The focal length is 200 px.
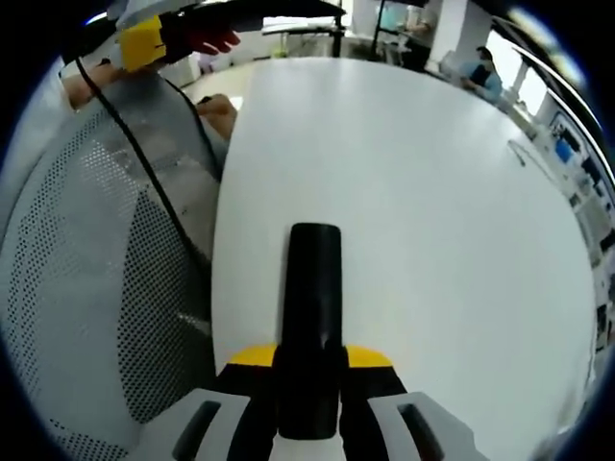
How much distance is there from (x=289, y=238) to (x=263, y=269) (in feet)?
0.103

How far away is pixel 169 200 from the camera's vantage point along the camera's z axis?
5.11 inches

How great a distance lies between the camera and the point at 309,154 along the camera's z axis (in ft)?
0.657

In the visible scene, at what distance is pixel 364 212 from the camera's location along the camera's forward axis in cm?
17.0

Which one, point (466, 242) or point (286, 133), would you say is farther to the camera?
point (286, 133)

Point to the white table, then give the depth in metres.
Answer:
[432, 241], 0.159 metres

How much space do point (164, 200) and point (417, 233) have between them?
212 millimetres

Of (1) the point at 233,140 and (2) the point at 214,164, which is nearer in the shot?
(2) the point at 214,164

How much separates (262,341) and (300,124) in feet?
0.799

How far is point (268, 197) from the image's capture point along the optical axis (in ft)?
0.574

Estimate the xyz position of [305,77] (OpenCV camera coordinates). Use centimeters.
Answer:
(-0.6, -35.2, 31.7)

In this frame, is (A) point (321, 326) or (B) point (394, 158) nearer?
(A) point (321, 326)

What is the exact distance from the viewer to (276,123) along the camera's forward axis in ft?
0.748

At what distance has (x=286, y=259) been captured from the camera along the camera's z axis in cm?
15.1

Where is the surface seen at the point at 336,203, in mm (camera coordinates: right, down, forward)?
(25, -37, 173)

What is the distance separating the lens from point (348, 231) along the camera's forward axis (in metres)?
0.162

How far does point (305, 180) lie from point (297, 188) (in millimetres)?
13

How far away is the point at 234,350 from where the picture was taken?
0.122m

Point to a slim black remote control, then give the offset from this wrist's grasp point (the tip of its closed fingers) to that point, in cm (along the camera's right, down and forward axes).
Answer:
(311, 308), offset (-0.9, -1.9, -1.4)
